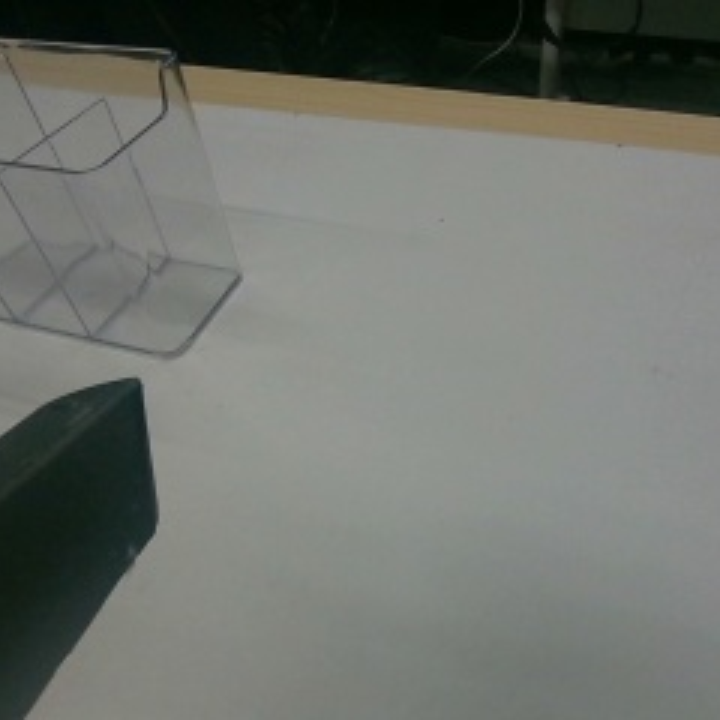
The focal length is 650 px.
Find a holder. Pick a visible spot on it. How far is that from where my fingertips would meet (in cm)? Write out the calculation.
Where the fingertips would meet: pixel (457, 409), depth: about 11.2 cm
Holder: pixel (28, 193), depth: about 21.7 cm
Forward = object depth - fingertip depth = 21.7 - 11.2 = 10.5 cm
Right of the fingertips: about -13.6 cm
Down from the fingertips: about -6.5 cm
Distance = sqrt(forward^2 + right^2 + down^2) = sqrt(10.5^2 + (-13.6)^2 + (-6.5)^2) = 18.4 cm
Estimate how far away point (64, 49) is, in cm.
24.3
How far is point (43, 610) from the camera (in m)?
0.064
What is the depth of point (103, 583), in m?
0.073
